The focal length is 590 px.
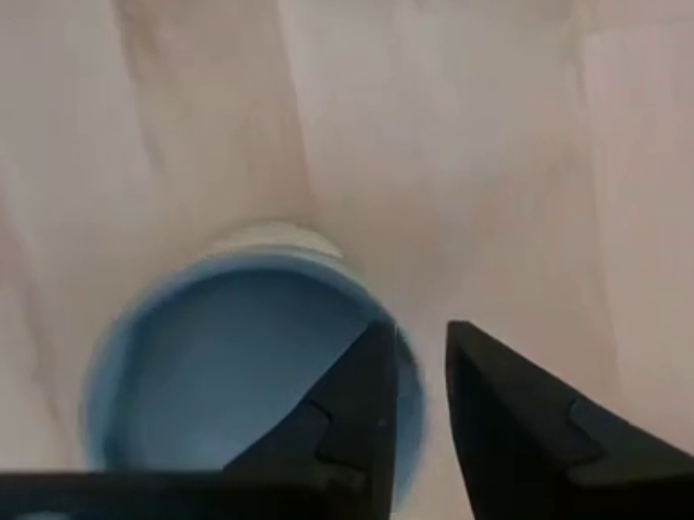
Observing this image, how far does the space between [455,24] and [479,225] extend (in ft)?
0.207

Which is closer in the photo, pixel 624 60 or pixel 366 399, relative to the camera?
pixel 366 399

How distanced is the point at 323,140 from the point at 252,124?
0.072 feet

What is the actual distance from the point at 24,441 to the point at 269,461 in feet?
0.536

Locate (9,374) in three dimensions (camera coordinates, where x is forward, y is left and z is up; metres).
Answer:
(0.186, 0.104, -0.035)

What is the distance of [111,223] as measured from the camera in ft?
0.597

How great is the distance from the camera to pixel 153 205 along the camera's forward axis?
0.598 feet

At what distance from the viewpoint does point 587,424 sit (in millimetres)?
69

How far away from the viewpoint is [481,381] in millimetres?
85

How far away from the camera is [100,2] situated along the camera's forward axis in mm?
173

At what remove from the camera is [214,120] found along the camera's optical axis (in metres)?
0.180

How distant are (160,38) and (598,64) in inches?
5.37

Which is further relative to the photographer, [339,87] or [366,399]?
[339,87]

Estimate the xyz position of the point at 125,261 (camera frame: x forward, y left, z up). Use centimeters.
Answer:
(18.4, 6.8, -0.1)

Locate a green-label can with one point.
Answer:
[249, 368]

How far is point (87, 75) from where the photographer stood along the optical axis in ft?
0.576

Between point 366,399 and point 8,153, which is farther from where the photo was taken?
point 8,153

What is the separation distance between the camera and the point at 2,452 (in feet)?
0.621
